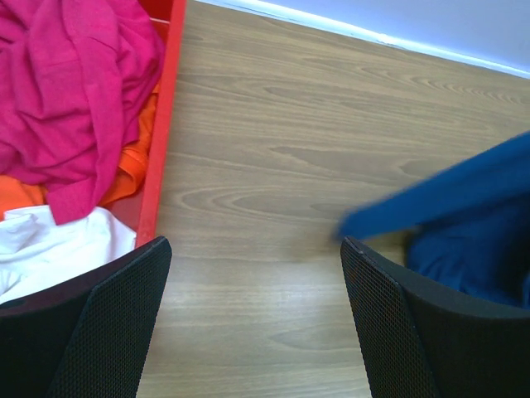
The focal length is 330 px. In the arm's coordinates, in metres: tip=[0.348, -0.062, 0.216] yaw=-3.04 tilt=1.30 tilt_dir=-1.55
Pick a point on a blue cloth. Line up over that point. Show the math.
Blue cloth: at (464, 263)
Where the gripper would land: (207, 299)
Offset right in the image ≈ 0.312 m
Offset up in the image ≈ 0.050 m
Image right, in the arm's axes = (cos(yaw), sin(yaw)) = (cos(-3.04), sin(-3.04)) = (-0.995, -0.101)
Image up, in the arm's axes = (-sin(yaw), cos(yaw)) = (0.101, -0.995)
Move = offset right · image right + offset up · image up = 0.312 · (-0.995, -0.101) + 0.050 · (0.101, -0.995) = (-0.305, -0.081) m
Target = tip + move = (0.348, -0.062) + (-0.305, -0.081) = (0.043, -0.143) m
Length of the move = √((-0.305)² + (-0.081)²) = 0.316 m
Lined up already (within 0.02 m)? 0.316 ≥ 0.02, so no
